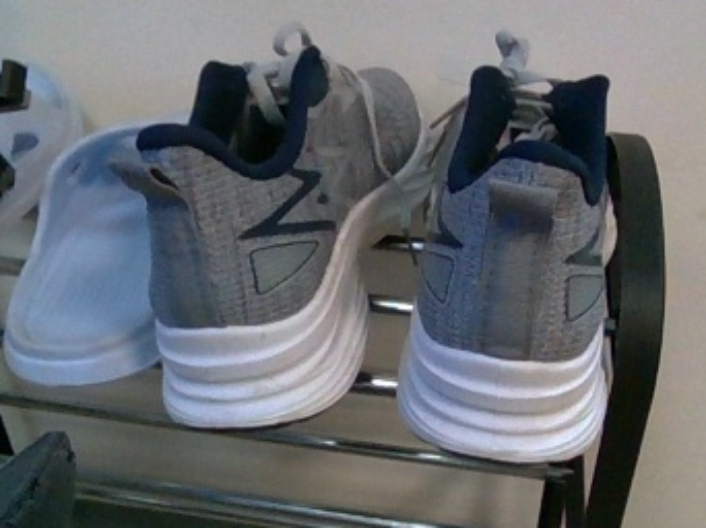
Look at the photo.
Prompt: Is the sneaker at x=502, y=380 left or right of the robot hand?
a: left
b: right
Response: b

Prompt: Where does the slipper at x=81, y=324 sit laterally compared with the fingertips?
a: 5.5 inches right
b: 5.5 inches left
Response: b

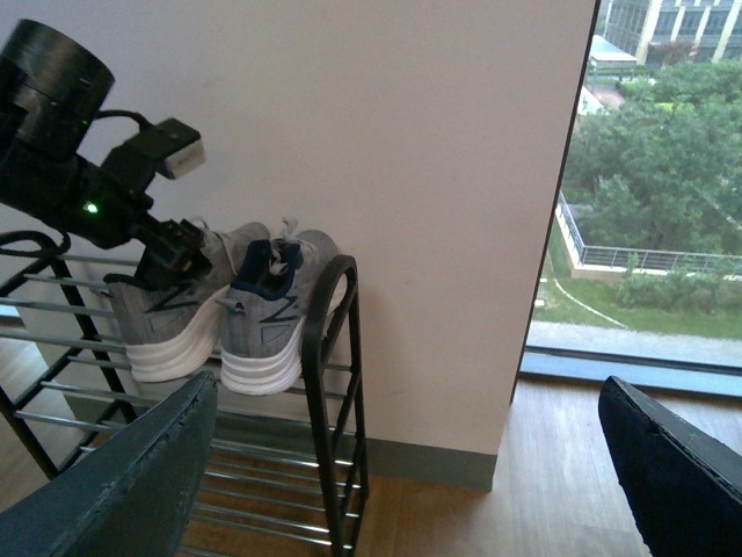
Prompt: Is the sneaker at x=267, y=301 left or right of the robot hand?
a: left
b: right
Response: a

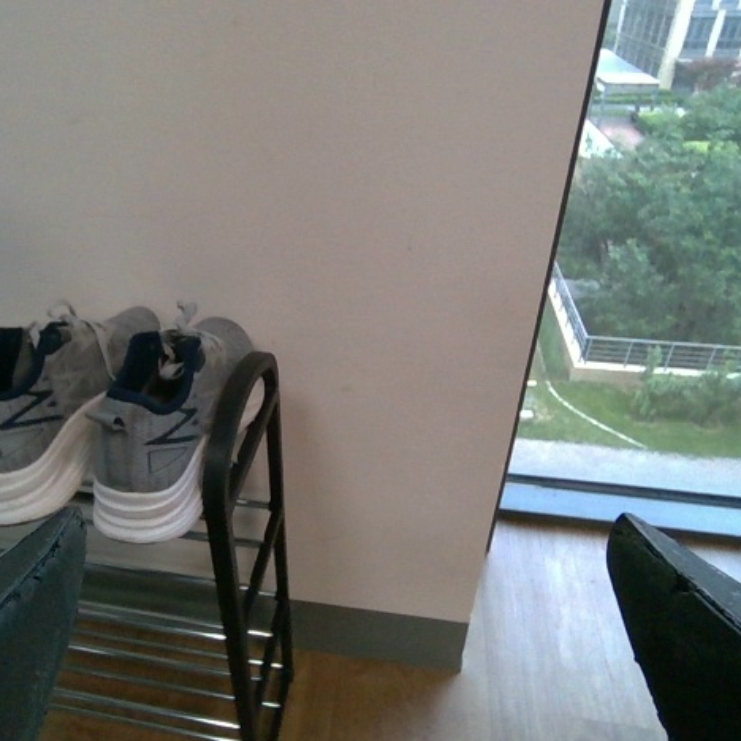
Prompt: Is the sneaker at x=19, y=426 left or right of the robot hand?
a: right
b: left
Response: b

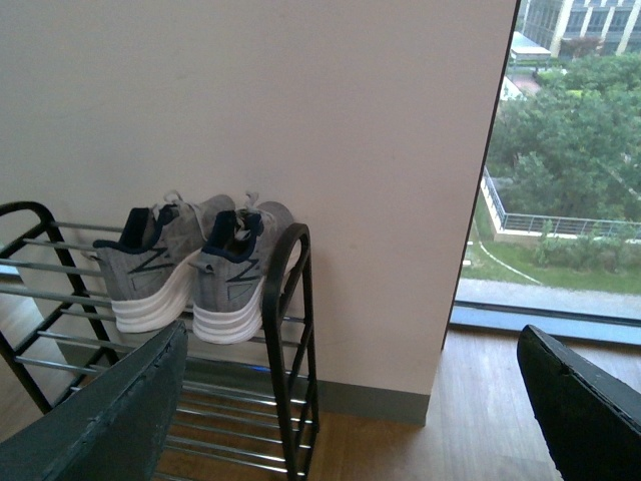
Prompt: Is the sneaker at x=147, y=273 left or right of the robot hand?
a: right
b: left
Response: b

